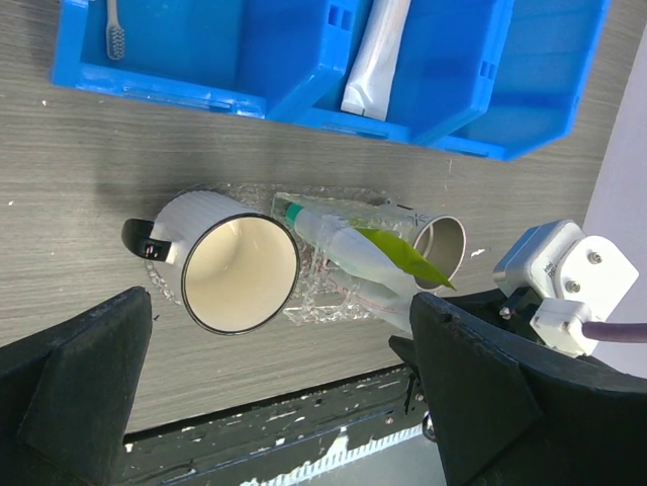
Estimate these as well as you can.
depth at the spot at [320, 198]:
41 cm.
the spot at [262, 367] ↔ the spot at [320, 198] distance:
19 cm.
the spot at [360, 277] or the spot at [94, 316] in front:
The spot at [94, 316].
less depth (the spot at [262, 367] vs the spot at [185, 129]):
The spot at [185, 129].
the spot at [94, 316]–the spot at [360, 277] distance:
27 cm.
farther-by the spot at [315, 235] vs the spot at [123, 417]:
24 cm.
